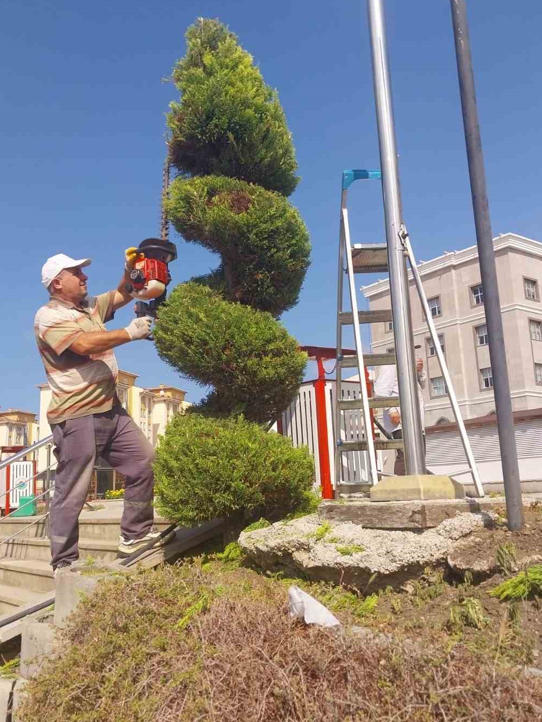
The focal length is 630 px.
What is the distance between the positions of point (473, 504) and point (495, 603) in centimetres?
84

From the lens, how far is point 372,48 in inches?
188

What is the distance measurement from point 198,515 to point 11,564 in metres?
2.54

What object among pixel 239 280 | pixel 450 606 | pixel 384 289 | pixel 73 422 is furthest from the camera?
pixel 384 289

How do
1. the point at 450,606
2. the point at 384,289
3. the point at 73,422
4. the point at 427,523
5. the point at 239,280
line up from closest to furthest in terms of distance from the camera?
the point at 450,606
the point at 427,523
the point at 73,422
the point at 239,280
the point at 384,289

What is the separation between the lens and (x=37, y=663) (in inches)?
133

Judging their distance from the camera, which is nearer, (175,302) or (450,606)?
(450,606)

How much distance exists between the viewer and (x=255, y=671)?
7.74 ft

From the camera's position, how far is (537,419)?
401 inches

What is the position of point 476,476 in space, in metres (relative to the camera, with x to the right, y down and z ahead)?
(1.28, 0.72, 3.99)

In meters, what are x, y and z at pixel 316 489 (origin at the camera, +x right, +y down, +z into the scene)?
(0.41, 1.16, 5.73)

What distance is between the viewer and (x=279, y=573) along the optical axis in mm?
3752

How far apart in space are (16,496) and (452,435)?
9.43 meters

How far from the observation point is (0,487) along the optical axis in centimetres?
1555

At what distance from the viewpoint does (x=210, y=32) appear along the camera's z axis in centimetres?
602

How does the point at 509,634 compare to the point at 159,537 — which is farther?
the point at 159,537

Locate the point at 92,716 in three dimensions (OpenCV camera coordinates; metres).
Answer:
(-0.75, 1.50, 2.63)

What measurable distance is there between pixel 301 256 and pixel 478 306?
120 feet

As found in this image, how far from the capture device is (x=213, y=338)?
4770 mm

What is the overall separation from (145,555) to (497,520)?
247 centimetres

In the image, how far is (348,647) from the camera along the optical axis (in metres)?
2.32

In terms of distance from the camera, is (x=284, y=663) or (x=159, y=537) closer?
(x=284, y=663)

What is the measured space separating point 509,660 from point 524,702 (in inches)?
18.1
